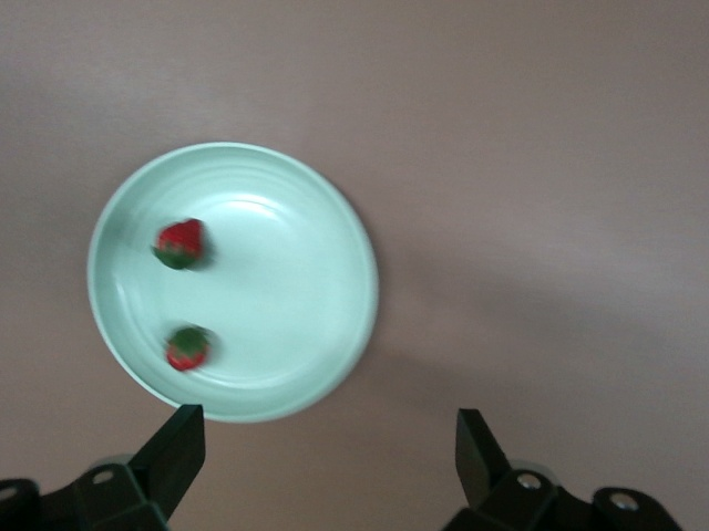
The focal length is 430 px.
depth of point [126, 261] relative to point [189, 462], how much more
A. 8.3 centimetres
B. 16.9 centimetres
Answer: B.
Give the depth of point [462, 314] relative to the camera.
A. 123.7 centimetres
B. 79.6 centimetres
C. 33.0 centimetres
D. 51.2 centimetres
Answer: C.
Determine whether point [482, 256] is located at a distance greater than 58 centimetres from the camera.
A. Yes
B. No
Answer: B.
How far away from the viewer does point [597, 430] sit?
A. 67.8 centimetres
B. 34.8 centimetres
Answer: B.
Compute the depth of point [404, 328] in camera coordinates.
A. 33.1 centimetres
B. 19.5 centimetres
Answer: A.
